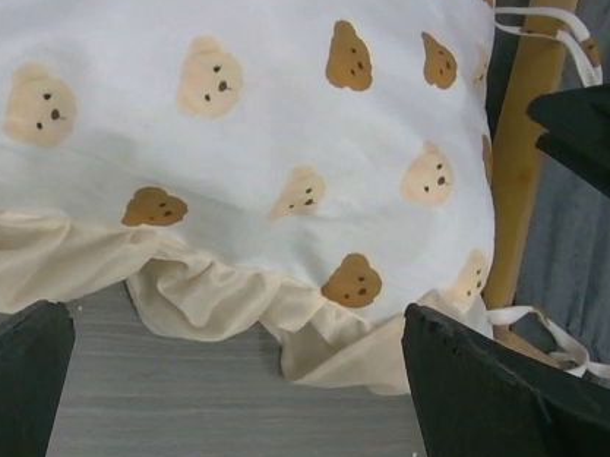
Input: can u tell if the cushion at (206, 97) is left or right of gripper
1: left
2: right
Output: 1
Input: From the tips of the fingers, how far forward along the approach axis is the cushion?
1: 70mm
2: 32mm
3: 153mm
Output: 3
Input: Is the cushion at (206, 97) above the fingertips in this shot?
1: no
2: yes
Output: 2
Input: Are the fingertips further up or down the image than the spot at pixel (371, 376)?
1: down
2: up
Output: 2
